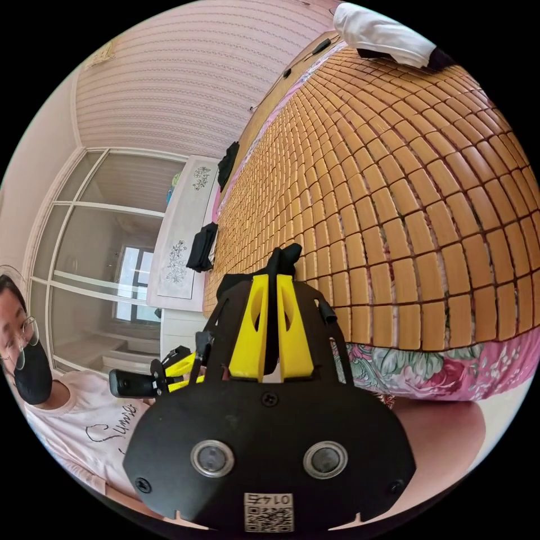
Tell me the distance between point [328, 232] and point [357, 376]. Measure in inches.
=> 7.8 in
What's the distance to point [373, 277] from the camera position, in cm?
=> 15.4 cm
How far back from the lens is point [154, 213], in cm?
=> 155.0 cm
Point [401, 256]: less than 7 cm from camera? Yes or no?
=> no
